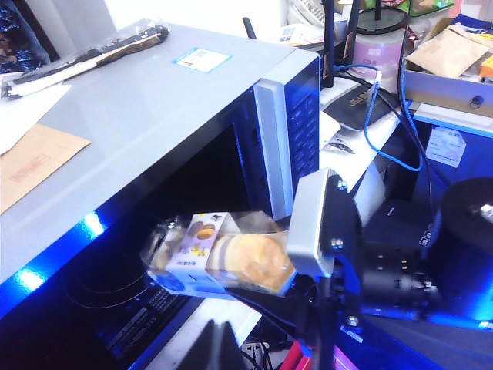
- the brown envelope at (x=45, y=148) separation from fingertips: 314mm
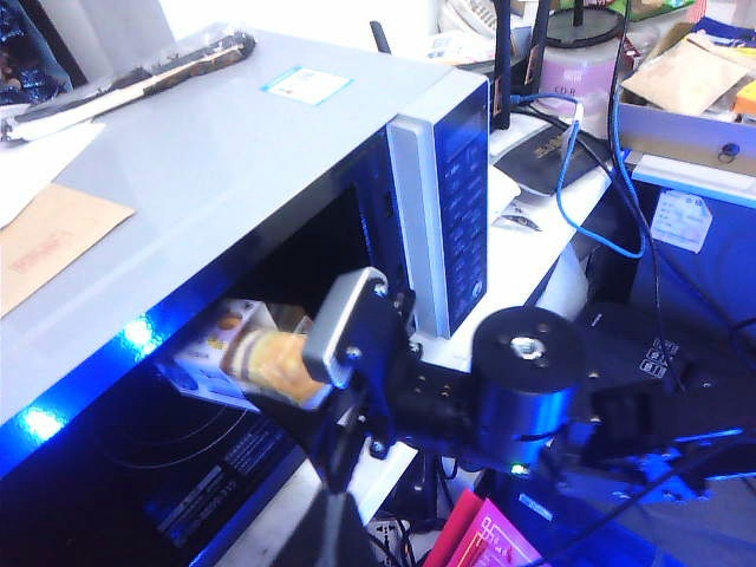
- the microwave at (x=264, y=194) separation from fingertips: 266mm
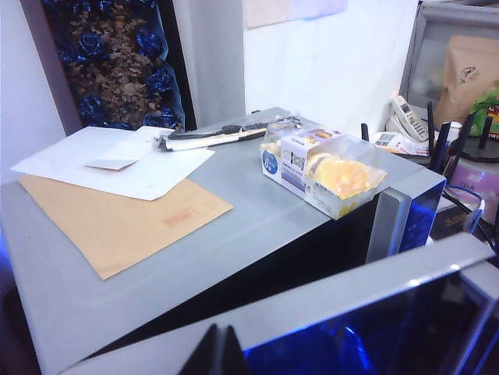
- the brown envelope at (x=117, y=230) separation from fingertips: 280mm
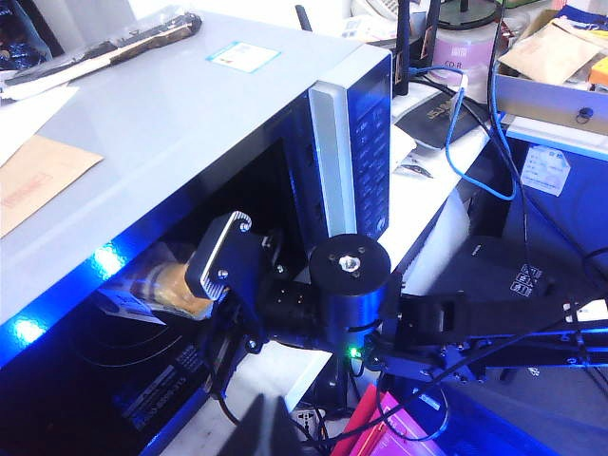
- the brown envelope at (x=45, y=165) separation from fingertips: 314mm
